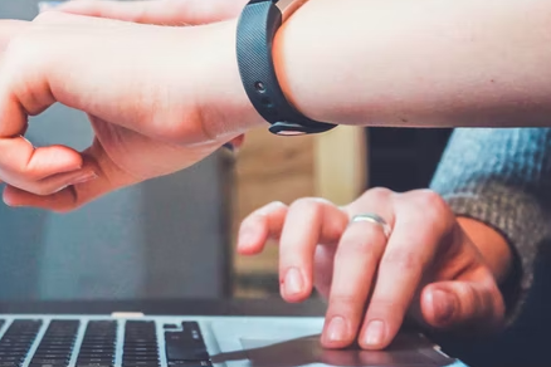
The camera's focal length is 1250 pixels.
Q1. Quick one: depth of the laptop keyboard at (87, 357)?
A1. The laptop keyboard at (87, 357) has a depth from the camera of 443 mm.

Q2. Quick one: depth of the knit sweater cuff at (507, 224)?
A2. The knit sweater cuff at (507, 224) has a depth from the camera of 577 mm.

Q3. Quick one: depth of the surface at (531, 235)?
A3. The surface at (531, 235) has a depth from the camera of 578 mm.

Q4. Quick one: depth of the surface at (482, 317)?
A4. The surface at (482, 317) has a depth from the camera of 509 mm.

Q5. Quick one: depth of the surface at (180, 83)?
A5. The surface at (180, 83) has a depth from the camera of 432 mm.

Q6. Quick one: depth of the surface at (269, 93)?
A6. The surface at (269, 93) has a depth from the camera of 418 mm.

